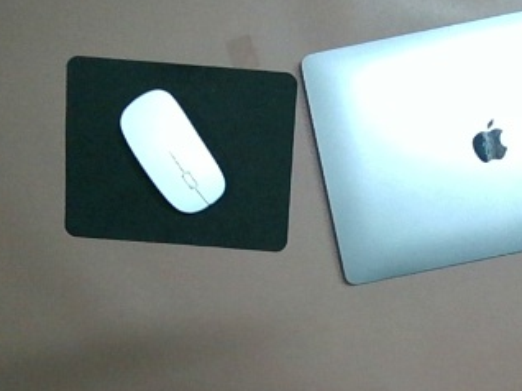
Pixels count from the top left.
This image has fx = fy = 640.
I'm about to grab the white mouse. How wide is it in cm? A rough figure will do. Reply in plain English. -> I'd say 6 cm.
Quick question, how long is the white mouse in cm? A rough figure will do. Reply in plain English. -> Estimated 11 cm.
